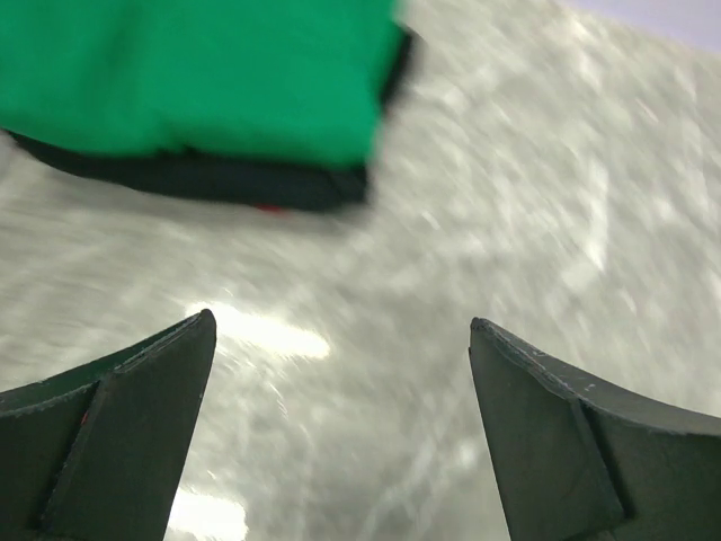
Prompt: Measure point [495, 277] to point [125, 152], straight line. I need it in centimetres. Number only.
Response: 27.8

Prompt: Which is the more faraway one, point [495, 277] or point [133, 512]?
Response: point [495, 277]

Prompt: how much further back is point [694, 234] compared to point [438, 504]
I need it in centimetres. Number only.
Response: 8.3

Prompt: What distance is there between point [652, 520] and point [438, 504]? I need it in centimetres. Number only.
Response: 27.5

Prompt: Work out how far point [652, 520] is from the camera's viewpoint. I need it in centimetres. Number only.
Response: 6.1

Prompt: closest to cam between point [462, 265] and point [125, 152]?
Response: point [125, 152]

